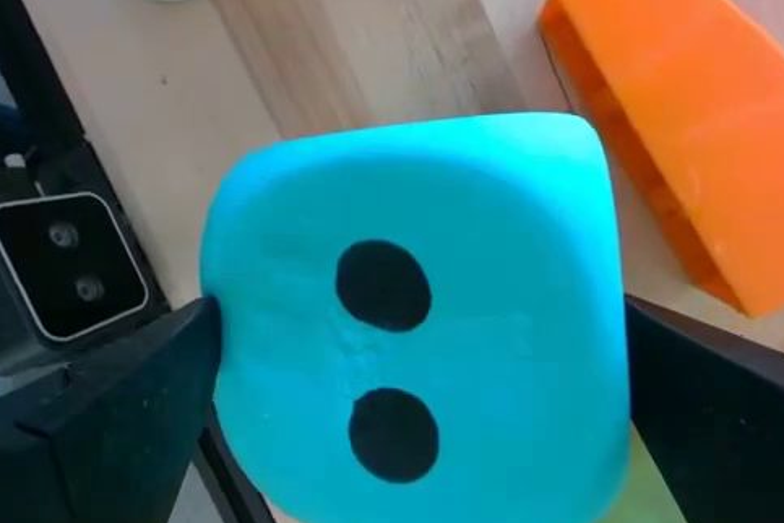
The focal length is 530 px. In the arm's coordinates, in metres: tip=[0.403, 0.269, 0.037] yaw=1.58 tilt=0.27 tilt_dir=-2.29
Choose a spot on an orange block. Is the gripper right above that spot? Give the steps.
Orange block: at (716, 158)
Going straight down, the gripper lands at: (425, 328)
Error right in the image ≈ 0.056 m
Error up in the image ≈ 0.034 m
Image right, in the arm's axes = (cos(yaw), sin(yaw)) = (cos(1.58), sin(1.58)) = (-0.009, 1.000)
Image up, in the arm's axes = (-sin(yaw), cos(yaw)) = (-1.000, -0.009)
Move = error right × image right + error up × image up = 0.056 × (-0.009, 1.000) + 0.034 × (-1.000, -0.009) = (-0.035, 0.056) m
Goal = tip + move = (0.403, 0.269) + (-0.035, 0.056) = (0.368, 0.325) m
Length of the move = √((-0.035)² + 0.056²) = 0.066 m
Lined up (within 0.02 m)? 0.066 ≥ 0.02, so no
